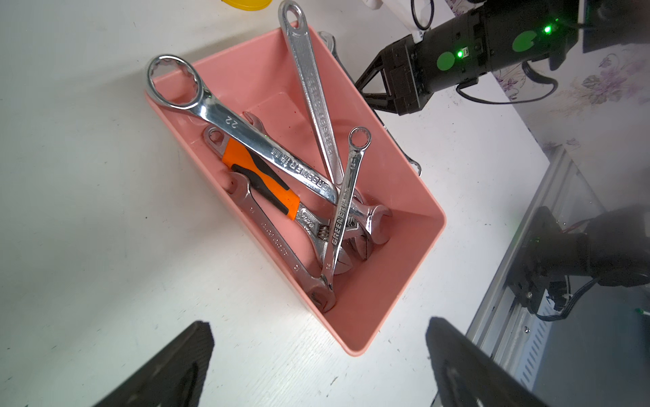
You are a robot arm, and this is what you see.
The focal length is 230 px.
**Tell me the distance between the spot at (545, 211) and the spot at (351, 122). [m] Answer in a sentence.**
I get 0.472 m.

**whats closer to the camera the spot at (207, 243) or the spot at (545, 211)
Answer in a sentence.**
The spot at (207, 243) sits closer.

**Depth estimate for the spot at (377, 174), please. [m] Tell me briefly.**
Depth: 0.258 m.

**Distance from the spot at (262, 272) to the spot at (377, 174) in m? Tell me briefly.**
0.159 m or so.

